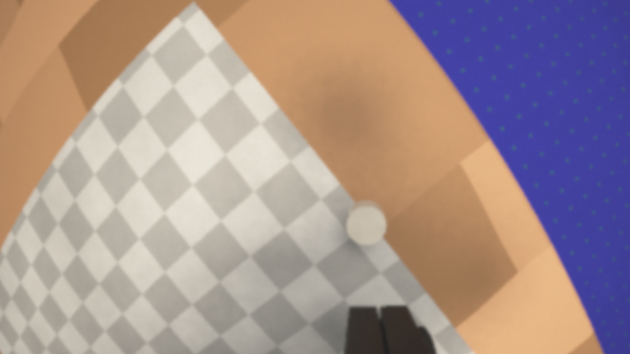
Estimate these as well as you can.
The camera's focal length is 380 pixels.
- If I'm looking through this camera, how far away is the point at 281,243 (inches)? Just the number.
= 6.2
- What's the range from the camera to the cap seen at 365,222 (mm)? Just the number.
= 138
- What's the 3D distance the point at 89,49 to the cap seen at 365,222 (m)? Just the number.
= 0.160
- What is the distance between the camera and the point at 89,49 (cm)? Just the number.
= 16.4
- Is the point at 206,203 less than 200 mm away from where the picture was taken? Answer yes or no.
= yes
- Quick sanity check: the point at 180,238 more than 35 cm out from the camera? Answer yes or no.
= no
